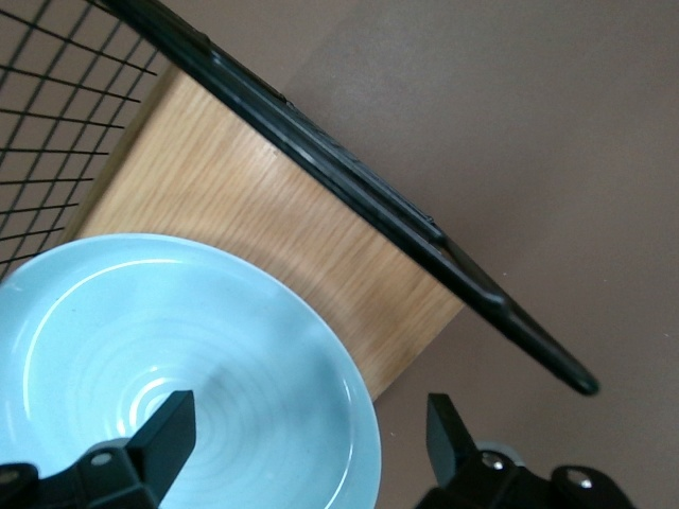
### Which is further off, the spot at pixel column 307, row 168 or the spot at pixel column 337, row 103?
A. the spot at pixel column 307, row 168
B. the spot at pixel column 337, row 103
B.

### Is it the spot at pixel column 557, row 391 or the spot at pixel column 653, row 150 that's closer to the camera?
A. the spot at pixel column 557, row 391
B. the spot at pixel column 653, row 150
B.

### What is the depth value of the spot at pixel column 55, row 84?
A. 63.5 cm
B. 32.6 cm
B.

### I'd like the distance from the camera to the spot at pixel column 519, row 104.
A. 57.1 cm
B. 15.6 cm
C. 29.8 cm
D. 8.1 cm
C.

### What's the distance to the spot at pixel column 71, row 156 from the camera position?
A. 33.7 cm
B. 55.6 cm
A.

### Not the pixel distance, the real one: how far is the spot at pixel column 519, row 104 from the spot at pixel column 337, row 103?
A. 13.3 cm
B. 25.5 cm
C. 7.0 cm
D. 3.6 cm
A.

